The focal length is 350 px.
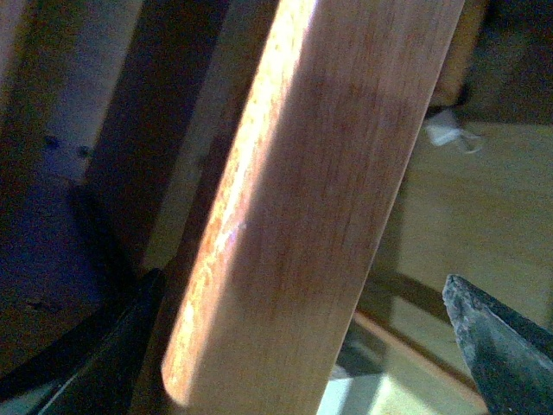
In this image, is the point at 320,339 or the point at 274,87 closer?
the point at 274,87

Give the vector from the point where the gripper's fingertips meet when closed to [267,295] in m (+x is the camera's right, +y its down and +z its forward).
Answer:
(-0.011, -0.003, -0.024)

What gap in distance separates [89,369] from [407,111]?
90 millimetres

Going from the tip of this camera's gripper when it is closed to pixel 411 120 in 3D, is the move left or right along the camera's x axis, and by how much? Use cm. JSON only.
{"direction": "right", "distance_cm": 2.5}

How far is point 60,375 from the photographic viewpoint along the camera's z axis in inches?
2.47

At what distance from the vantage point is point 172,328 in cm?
7.7

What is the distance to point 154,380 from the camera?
0.08 meters

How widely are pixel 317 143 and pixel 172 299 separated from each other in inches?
1.98

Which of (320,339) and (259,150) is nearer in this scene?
(259,150)

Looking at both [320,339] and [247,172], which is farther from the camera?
[320,339]

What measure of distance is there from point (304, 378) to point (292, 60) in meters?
0.08

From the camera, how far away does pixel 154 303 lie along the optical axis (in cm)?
9.1

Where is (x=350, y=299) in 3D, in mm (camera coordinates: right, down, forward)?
(20, 23, 91)

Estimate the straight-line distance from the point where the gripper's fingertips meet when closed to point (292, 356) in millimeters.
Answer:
22

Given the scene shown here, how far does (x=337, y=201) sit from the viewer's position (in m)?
0.08

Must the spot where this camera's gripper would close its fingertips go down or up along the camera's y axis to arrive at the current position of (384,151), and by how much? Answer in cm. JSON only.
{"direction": "up", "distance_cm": 3.6}

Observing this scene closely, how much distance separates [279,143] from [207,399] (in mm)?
60

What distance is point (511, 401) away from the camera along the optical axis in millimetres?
78

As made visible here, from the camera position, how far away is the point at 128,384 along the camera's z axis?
0.08 meters

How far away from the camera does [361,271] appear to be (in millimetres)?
90

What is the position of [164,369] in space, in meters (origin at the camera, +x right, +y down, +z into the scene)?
(-0.025, 0.035, 0.077)

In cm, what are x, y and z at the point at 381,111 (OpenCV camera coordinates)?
(2.5, -2.3, 8.0)

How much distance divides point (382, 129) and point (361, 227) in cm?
2.4

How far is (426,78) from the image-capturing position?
0.08 m
